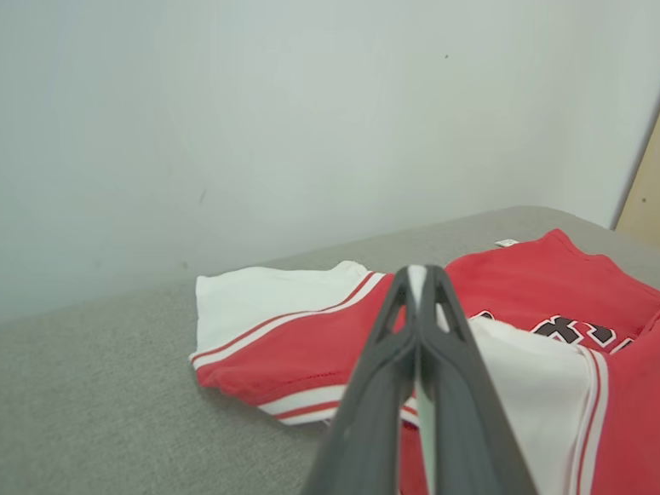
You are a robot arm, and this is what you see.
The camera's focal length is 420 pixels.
The spot at pixel 403,66 lies at roughly 63.6 cm from the camera.
Of the spot at pixel 277,380 and the spot at pixel 319,43, the more distant from the viewpoint is the spot at pixel 319,43.
The nearer to the camera, of the spot at pixel 147,455 and the spot at pixel 456,194, is the spot at pixel 147,455.
Judging by eye, the spot at pixel 243,310 is 32.2 cm from the camera.
Measured in 3D, the distance from the spot at pixel 456,194 to the spot at pixel 147,455 is 71.6 cm.
